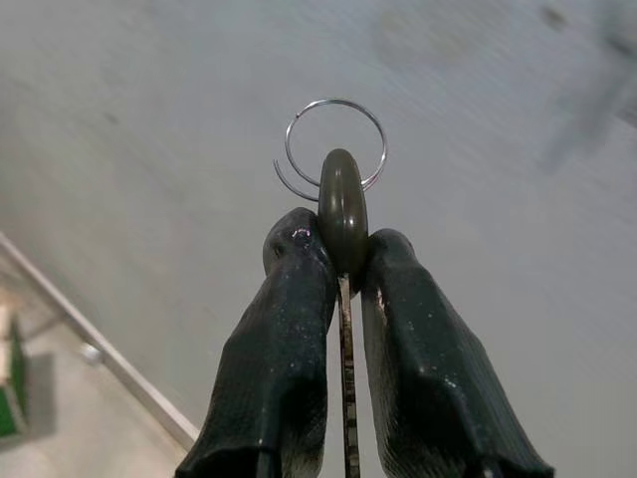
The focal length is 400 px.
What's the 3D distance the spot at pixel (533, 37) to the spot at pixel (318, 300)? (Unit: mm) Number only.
220

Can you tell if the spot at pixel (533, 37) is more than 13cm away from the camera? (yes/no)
Yes

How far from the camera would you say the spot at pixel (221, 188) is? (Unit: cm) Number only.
42.2

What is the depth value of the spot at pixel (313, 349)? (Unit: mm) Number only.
61

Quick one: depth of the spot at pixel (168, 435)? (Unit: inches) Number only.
33.0

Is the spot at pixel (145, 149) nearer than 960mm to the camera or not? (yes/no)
Yes

